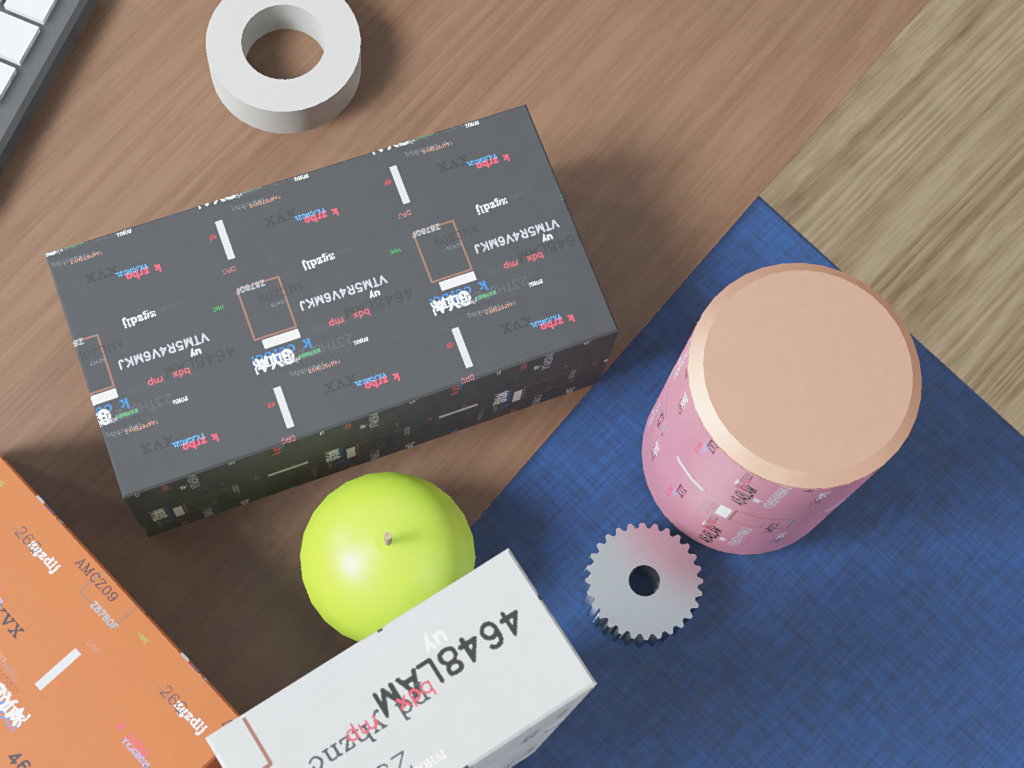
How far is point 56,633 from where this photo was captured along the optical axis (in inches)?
20.45

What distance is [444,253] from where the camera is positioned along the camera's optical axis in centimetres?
58.3

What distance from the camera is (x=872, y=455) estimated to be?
52.3 cm

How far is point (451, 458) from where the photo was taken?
0.625 metres

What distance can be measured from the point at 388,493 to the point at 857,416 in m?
0.156

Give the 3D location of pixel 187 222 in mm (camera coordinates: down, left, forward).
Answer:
(-55, 110, 579)

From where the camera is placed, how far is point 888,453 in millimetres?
526

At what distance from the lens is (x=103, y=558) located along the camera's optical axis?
0.606 metres

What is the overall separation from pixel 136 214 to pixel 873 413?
0.289m

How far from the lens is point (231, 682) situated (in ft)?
1.955

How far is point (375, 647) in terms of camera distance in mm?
413

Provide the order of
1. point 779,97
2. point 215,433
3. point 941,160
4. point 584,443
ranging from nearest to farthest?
point 215,433, point 584,443, point 779,97, point 941,160

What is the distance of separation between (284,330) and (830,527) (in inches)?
8.43

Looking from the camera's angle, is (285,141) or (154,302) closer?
(154,302)

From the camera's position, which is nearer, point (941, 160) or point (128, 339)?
point (128, 339)

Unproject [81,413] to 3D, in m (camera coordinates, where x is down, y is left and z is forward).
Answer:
(0.011, 0.157, 0.621)

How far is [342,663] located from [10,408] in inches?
10.17
